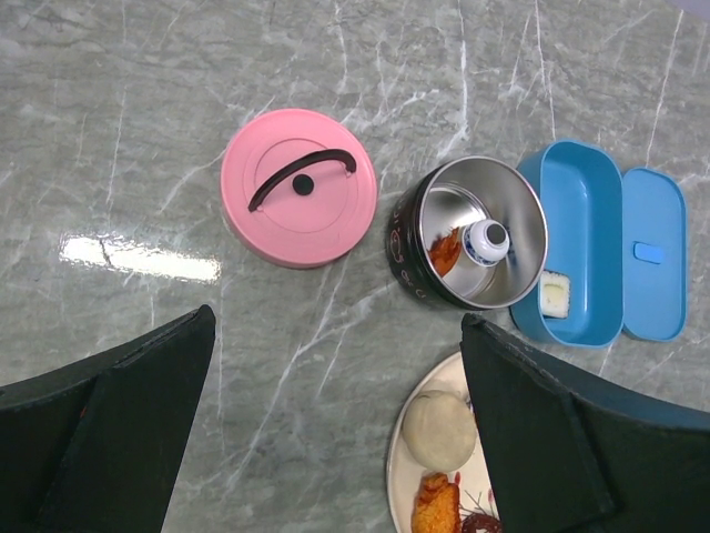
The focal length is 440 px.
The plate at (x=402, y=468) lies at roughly 34 centimetres from the camera.
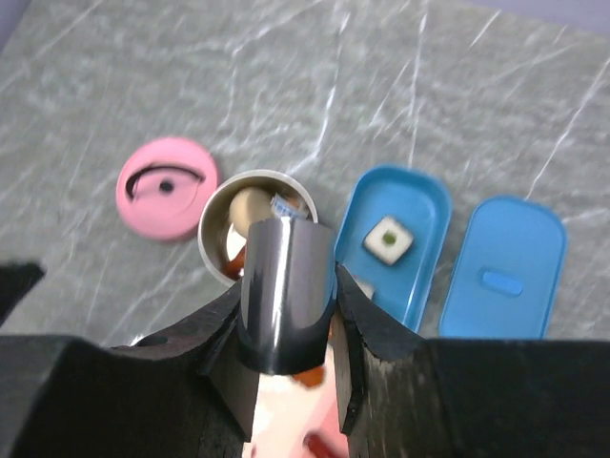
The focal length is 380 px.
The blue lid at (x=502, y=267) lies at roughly 40 centimetres from the camera.
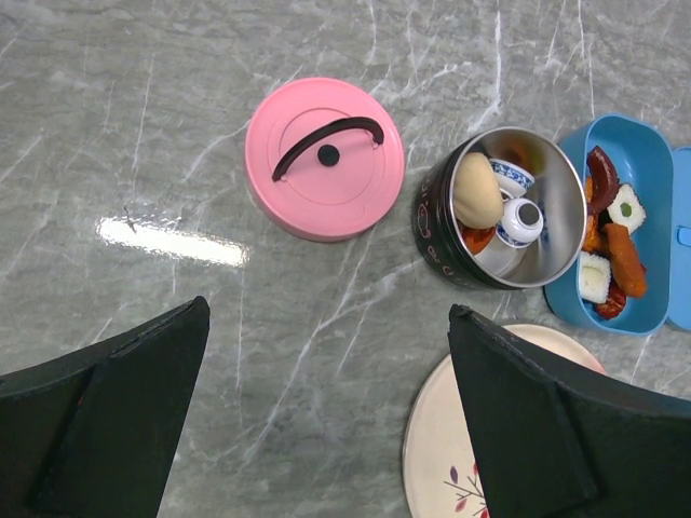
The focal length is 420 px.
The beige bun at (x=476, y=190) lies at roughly 30 centimetres from the camera.
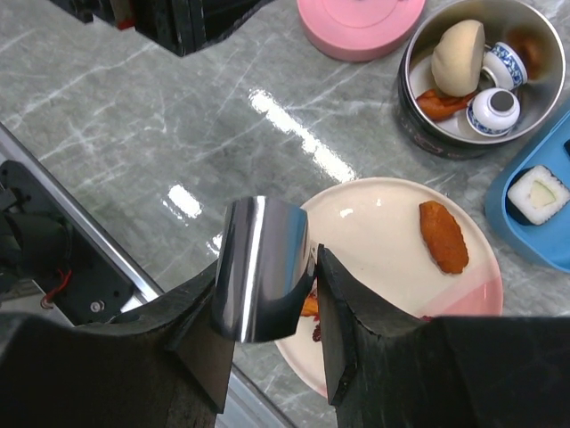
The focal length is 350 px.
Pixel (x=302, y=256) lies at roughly 11 centimetres from the camera.
